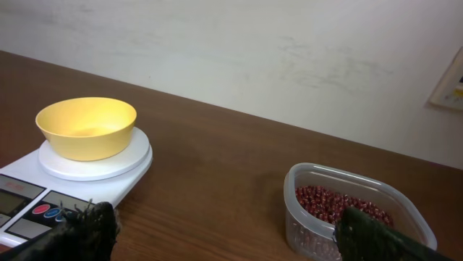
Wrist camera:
Q: If the camera had to dodge the scale near (x=45, y=180), which way should it dodge, right or left?
A: right
Q: Should a person facing the camera turn right to look at the round white platform near (x=68, y=170)?
A: yes
Q: To reach the container near (x=309, y=232) from the image centre, should the gripper move towards or away from the image's right edge?
A: towards
